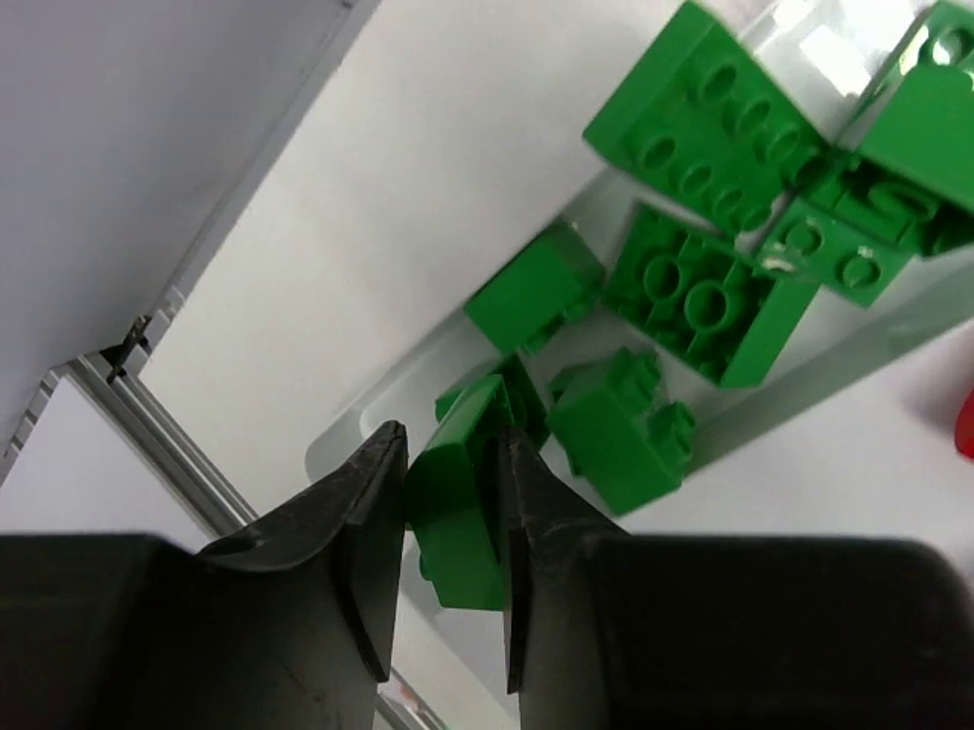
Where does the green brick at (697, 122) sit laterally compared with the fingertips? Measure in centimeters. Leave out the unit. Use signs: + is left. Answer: -5
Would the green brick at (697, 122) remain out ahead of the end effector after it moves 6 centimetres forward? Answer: No
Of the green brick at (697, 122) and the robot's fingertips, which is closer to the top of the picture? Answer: The green brick at (697, 122)
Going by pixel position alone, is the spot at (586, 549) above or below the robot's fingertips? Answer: Below
